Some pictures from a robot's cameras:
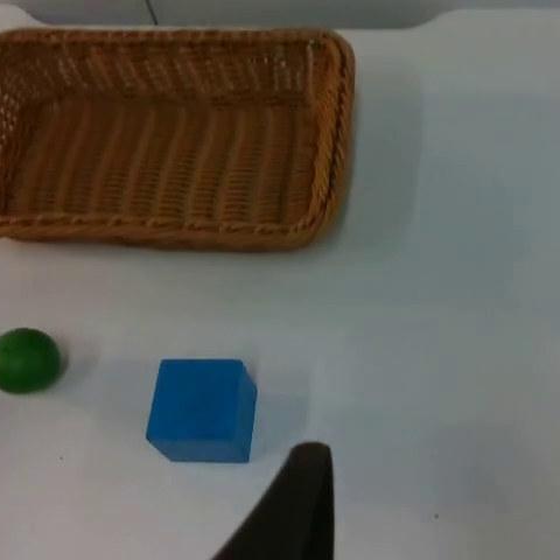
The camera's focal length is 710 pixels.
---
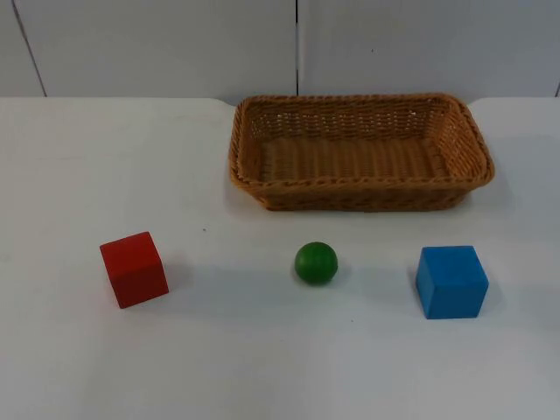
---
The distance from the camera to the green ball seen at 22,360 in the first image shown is seventeen inches.
